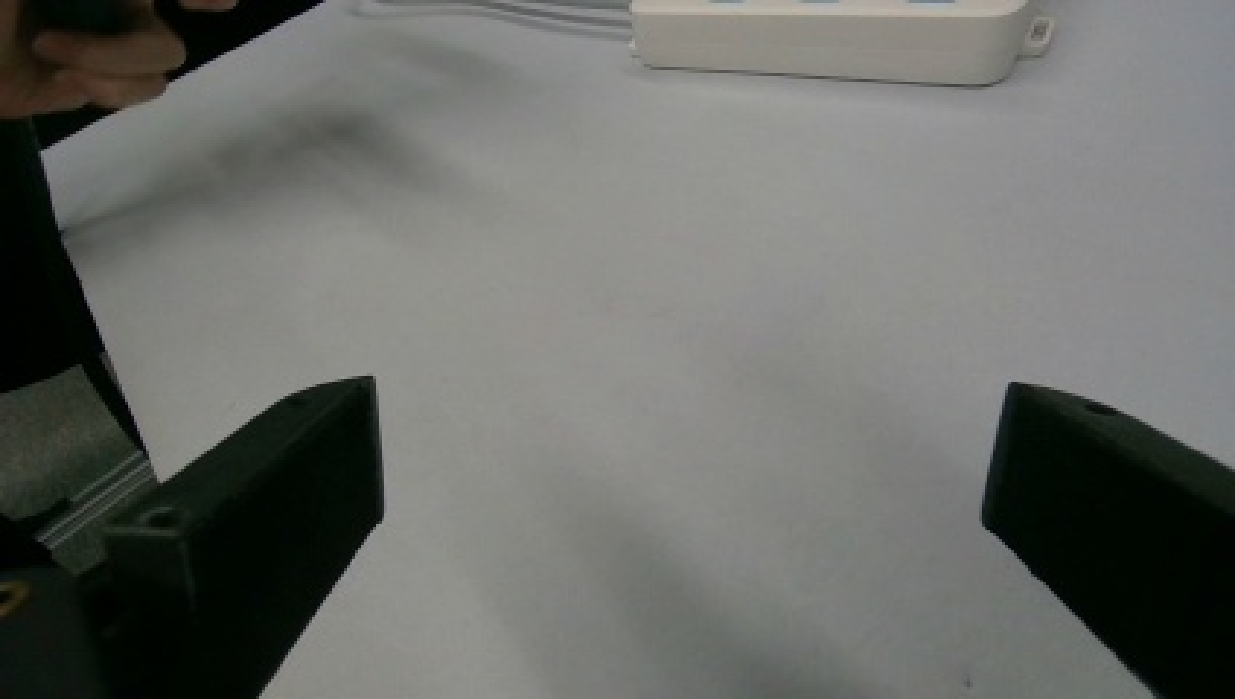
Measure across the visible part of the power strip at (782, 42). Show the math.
Actual span ≈ 17.3 cm
Edges: (633, 42), (1050, 42)
Apparent span = 1050 − 633 = 417 px
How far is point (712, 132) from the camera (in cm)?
26.6
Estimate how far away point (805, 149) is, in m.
0.243
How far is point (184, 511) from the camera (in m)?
0.060
